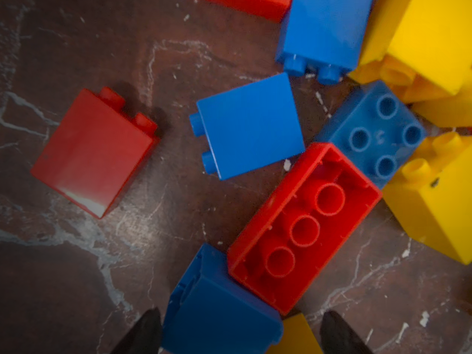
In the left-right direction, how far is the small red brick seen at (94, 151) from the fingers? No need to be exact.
Left 6 centimetres.

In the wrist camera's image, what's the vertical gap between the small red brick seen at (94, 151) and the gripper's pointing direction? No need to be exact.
Up 5 centimetres.

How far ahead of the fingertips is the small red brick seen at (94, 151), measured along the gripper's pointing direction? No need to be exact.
3 centimetres.

